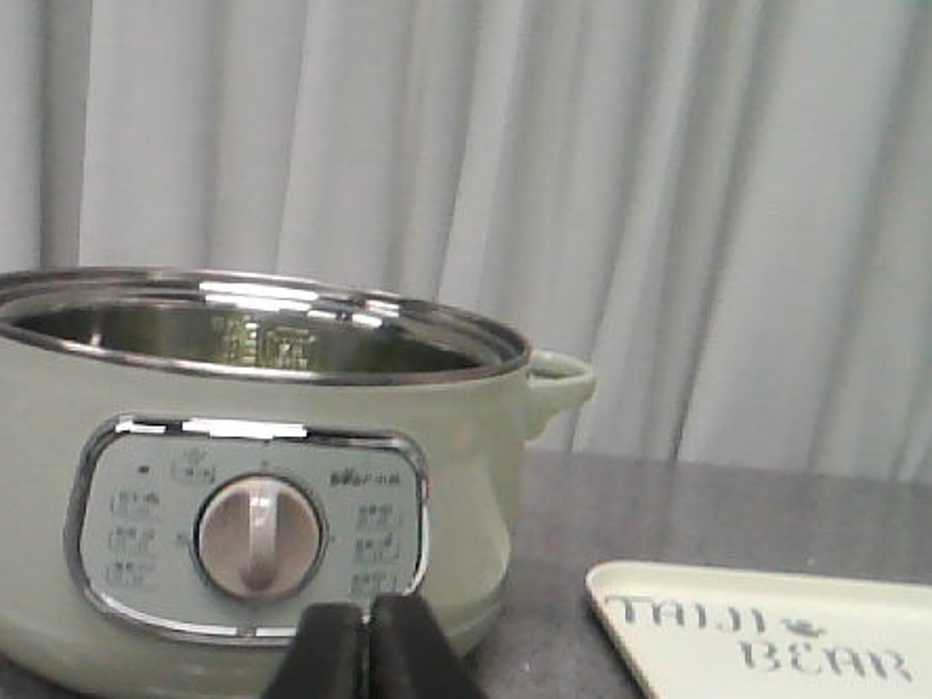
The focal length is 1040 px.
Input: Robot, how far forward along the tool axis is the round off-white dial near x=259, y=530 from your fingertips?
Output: 18.5 cm
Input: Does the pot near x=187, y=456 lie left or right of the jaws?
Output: Left
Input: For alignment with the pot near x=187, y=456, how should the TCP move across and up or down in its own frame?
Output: 5.0 cm left, 6.4 cm down
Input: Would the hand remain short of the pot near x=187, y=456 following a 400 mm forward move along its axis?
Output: No
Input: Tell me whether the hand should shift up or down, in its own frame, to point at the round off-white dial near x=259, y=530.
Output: Down
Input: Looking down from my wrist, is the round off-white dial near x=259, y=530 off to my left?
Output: Yes
